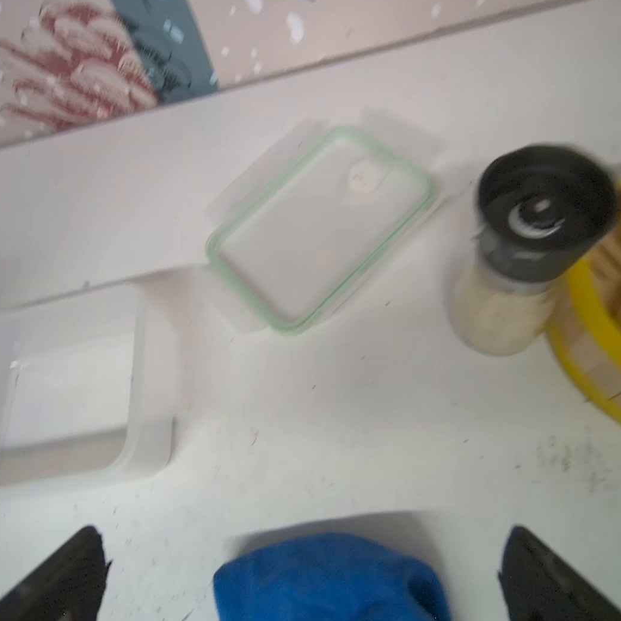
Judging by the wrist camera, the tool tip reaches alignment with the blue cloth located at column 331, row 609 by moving down.
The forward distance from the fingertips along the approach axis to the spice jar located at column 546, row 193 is 6.1 in.
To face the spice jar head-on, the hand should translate 5.1 in to the right and 1.9 in up.
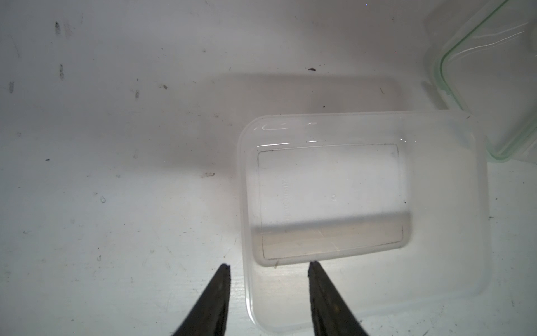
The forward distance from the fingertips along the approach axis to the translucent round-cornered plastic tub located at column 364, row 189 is 4.2 in.
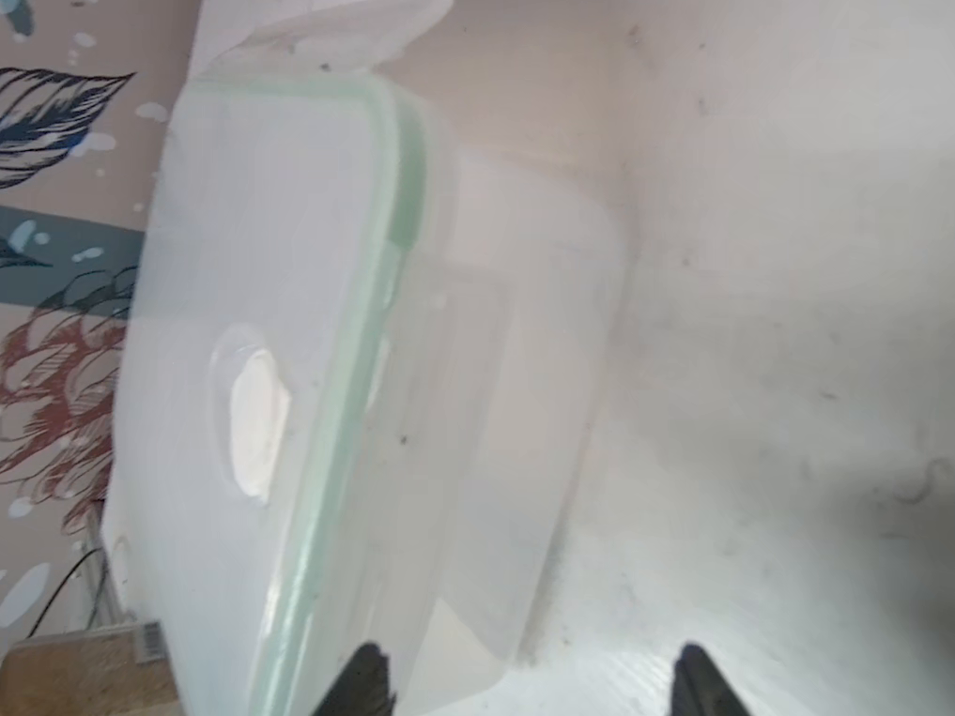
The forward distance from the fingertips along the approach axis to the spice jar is 5.6 in.
